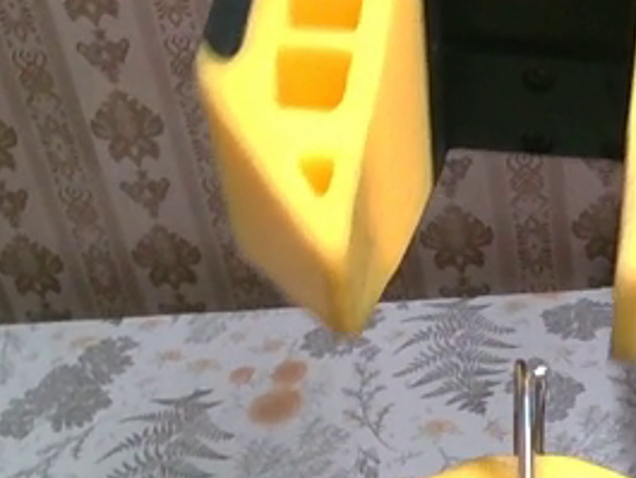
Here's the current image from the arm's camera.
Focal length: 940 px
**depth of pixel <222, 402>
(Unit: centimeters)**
~76 cm

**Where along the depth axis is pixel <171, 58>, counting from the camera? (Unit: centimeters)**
~84 cm

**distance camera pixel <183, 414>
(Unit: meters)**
~0.76 m

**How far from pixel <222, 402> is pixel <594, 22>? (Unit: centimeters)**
~63 cm

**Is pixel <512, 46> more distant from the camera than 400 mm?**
no

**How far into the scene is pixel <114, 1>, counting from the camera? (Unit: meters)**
~0.82 m

